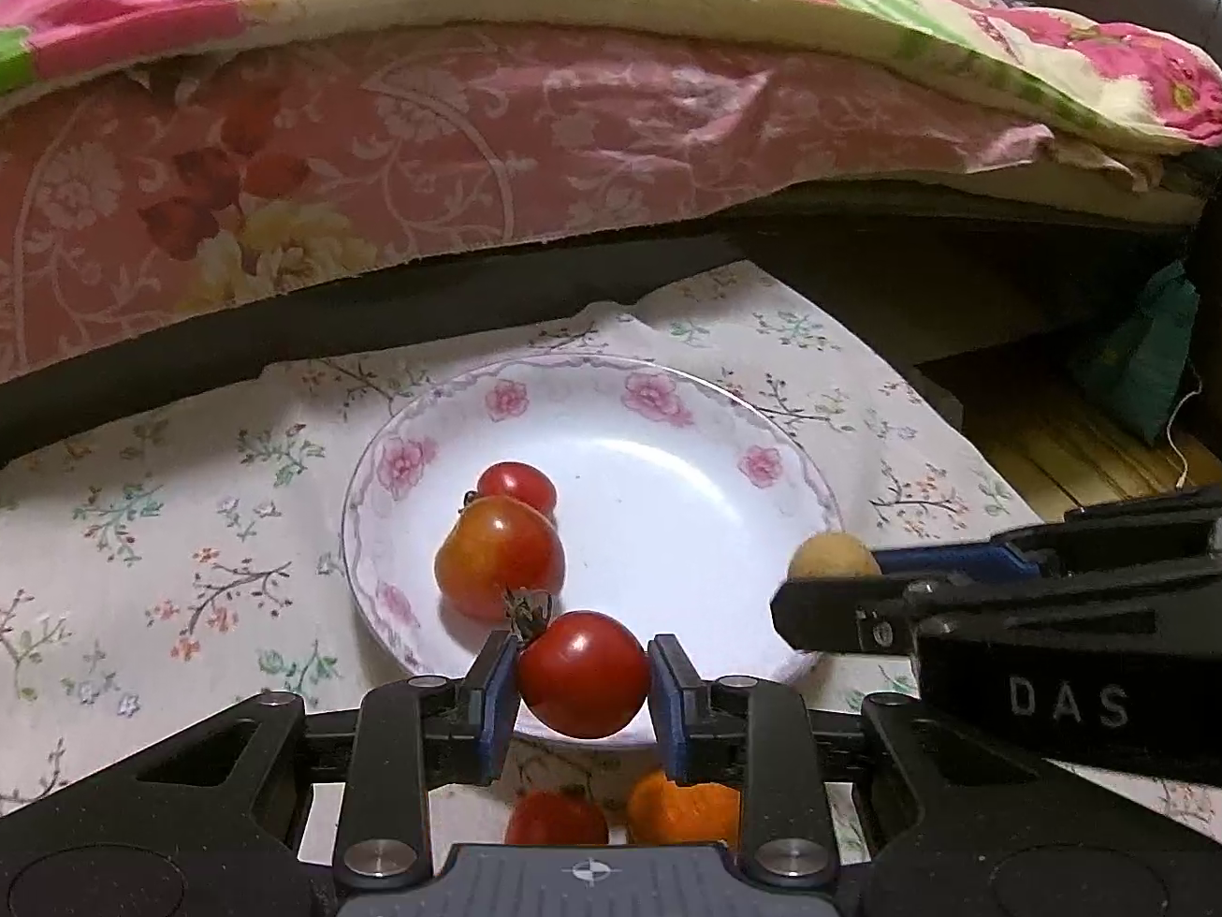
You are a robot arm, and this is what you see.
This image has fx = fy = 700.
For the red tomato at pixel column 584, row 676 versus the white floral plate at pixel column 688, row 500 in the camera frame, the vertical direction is down.
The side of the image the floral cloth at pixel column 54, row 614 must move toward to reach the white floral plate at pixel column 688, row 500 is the right.
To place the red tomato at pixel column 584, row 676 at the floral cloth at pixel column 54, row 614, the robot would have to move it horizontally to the left in the image.
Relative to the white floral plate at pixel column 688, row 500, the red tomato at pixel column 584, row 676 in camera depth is closer.
